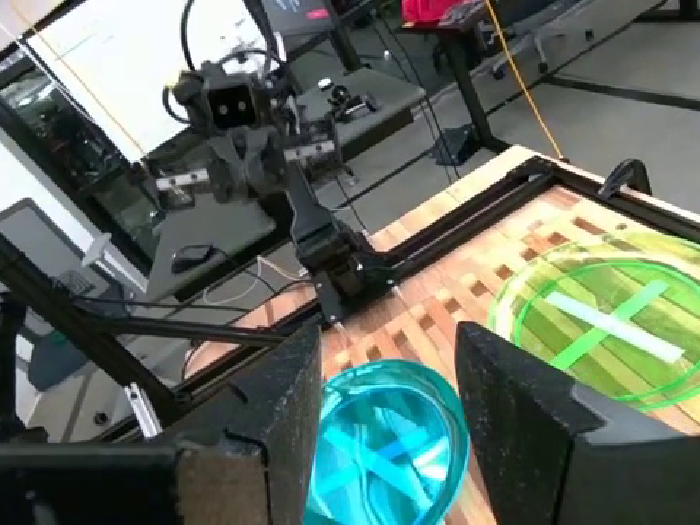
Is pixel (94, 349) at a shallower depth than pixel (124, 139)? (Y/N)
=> Y
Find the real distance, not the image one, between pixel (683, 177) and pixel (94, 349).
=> It comes to 2.31 m.
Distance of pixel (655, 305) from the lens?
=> Roughly 0.32 m.
